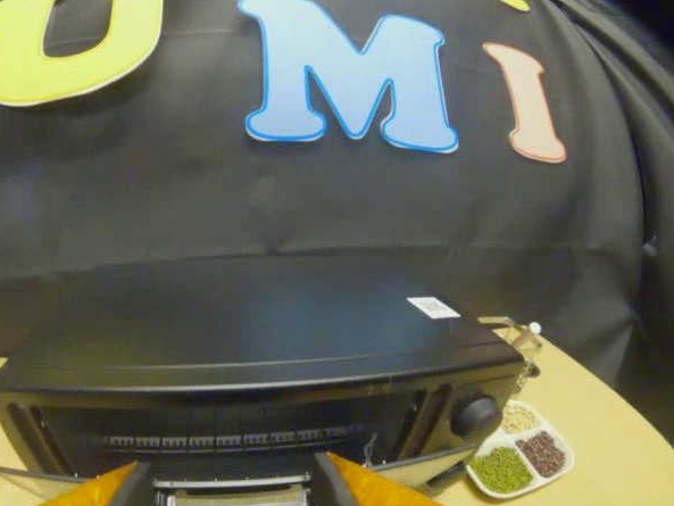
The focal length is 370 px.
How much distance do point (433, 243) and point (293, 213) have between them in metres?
0.251

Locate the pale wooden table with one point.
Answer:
(632, 472)

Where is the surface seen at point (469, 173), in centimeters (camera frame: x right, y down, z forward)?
(24.1, -16.1, 60.0)

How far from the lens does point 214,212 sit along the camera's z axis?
48.5 centimetres

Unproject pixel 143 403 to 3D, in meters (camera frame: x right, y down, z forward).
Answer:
(-0.093, 0.084, 0.146)

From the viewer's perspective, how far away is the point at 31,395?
0.127 m

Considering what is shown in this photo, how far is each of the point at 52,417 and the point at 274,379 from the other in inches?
6.10

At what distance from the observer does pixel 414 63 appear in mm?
515

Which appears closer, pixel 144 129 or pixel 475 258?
pixel 144 129

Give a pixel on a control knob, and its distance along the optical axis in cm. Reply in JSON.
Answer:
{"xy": [475, 415], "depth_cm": 21.1}

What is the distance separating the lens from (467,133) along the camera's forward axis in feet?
1.898

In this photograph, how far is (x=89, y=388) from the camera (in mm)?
140

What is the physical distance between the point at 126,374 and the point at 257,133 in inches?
16.26

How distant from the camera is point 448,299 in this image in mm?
312

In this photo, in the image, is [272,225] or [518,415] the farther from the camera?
[272,225]

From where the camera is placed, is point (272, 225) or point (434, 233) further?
point (434, 233)

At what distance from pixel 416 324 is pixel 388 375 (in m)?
0.075

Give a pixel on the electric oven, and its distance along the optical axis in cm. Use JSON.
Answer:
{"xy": [257, 370], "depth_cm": 18.0}

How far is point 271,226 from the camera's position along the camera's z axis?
0.519m

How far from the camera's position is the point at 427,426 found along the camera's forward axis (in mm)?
220
